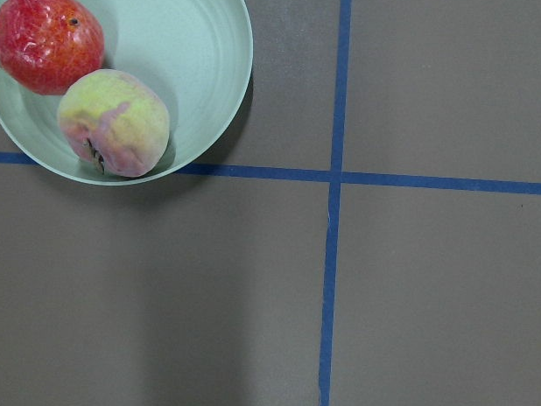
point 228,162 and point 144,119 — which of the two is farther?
point 228,162

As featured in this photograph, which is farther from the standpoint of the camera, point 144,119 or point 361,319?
point 361,319

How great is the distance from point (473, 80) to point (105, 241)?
364 mm

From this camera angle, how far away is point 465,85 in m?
0.368

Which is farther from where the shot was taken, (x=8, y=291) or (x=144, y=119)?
(x=8, y=291)

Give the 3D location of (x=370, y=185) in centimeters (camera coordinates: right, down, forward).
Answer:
(9.0, -1.5, 36.4)

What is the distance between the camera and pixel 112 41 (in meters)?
0.364

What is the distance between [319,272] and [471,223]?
144 millimetres

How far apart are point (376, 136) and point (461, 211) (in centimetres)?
10.1

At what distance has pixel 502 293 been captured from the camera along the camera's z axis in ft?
1.181

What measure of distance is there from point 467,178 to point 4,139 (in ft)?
1.381

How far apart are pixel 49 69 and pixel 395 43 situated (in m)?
0.290

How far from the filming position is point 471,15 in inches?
14.60

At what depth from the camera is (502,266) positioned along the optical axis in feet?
1.185

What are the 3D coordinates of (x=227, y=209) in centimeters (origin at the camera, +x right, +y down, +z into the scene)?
(-3.9, 0.6, 36.4)

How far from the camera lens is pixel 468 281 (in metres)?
0.361

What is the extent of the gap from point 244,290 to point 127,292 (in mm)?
105

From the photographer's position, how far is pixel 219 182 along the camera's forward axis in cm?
36.5

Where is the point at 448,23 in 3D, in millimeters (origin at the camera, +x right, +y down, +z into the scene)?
(164, -166, 370)

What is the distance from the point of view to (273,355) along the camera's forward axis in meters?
0.358

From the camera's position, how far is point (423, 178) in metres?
0.364
